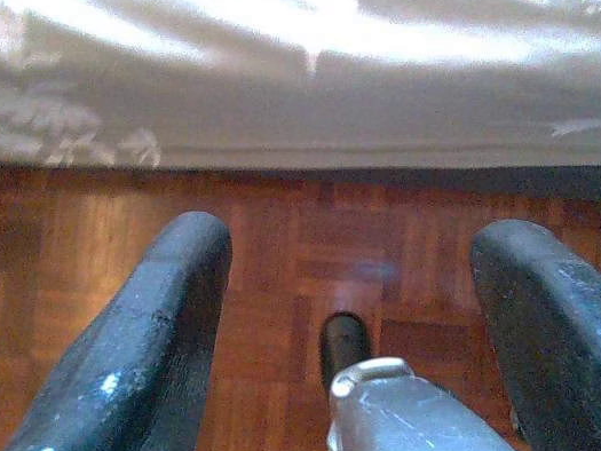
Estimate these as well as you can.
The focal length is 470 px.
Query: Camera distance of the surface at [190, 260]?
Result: 79 millimetres
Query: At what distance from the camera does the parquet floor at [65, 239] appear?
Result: 685 millimetres
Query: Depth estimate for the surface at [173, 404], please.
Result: 66 millimetres
